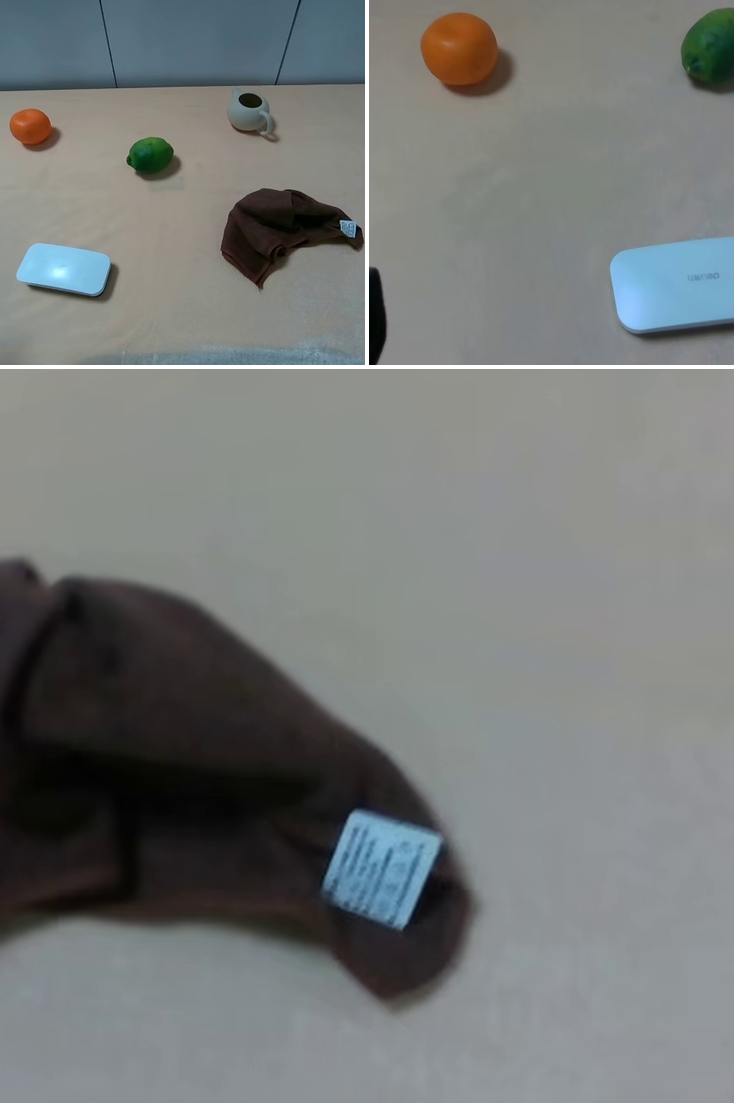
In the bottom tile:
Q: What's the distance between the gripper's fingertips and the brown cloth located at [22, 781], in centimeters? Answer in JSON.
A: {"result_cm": 23.6}
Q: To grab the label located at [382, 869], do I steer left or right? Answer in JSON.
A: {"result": "right"}
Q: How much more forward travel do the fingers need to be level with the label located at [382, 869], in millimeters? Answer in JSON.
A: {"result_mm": 210}
